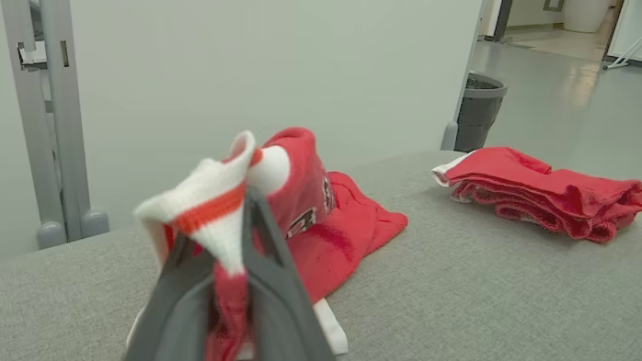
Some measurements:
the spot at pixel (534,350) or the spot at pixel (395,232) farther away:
the spot at pixel (395,232)
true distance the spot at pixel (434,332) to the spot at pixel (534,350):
63 mm
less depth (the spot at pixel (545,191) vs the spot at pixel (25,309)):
the spot at pixel (25,309)
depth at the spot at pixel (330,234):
369 mm
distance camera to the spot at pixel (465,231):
457 mm
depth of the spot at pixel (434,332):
321 mm
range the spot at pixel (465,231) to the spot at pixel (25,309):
385 mm
